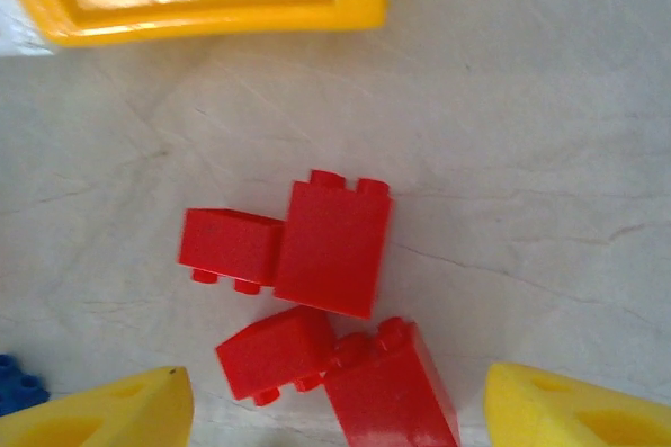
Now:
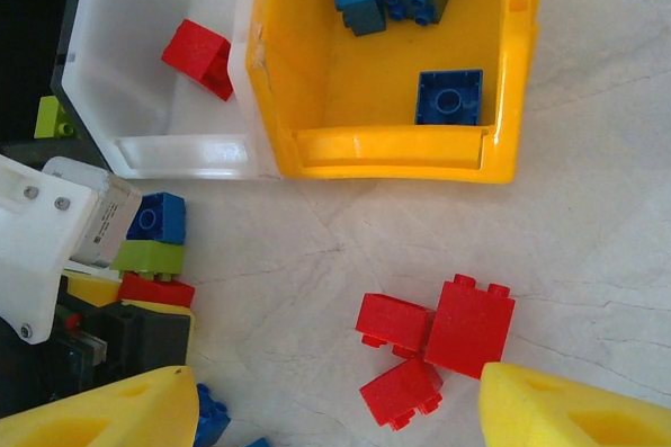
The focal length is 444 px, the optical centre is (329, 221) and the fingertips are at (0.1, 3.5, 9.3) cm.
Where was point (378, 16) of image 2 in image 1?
out of view
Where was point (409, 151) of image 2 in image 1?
out of view
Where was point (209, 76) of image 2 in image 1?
out of view
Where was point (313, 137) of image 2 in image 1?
out of view
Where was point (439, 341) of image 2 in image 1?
[294, 267]
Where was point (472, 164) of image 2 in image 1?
out of view
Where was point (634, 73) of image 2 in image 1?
out of view
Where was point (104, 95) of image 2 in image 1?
out of view
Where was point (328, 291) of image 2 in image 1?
[156, 211]
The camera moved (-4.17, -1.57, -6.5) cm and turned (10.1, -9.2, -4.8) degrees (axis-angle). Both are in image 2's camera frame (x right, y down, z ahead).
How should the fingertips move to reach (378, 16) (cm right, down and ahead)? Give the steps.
Same point in image 1: out of view, so can't triangulate
Depth by eye ~ 25.2 cm
Right of the camera = (x - centre x) * depth / focal length = (378 - 329) * 25.2 / 444 = 2.8 cm
Down from the camera = (y - centre y) * depth / focal length = (16 - 221) * 25.2 / 444 = -11.6 cm
Offset = (right, down, depth) - fingertips = (2.8, -11.6, 25.2) - (0.1, 3.5, 9.3) = (2.7, -15.1, 15.9) cm
If I closed now, would that point be between the fingertips? no
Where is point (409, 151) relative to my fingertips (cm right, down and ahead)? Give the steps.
Same point in image 1: out of view, so can't triangulate
Depth by eye ~ 21.3 cm
Right of the camera = (x - centre x) * depth / focal length = (409 - 329) * 21.3 / 444 = 3.8 cm
Down from the camera = (y - centre y) * depth / focal length = (151 - 221) * 21.3 / 444 = -3.4 cm
Offset = (right, down, depth) - fingertips = (3.8, -3.4, 21.3) - (0.1, 3.5, 9.3) = (3.7, -6.9, 12.0) cm
If I closed now, would that point be between the fingertips? no
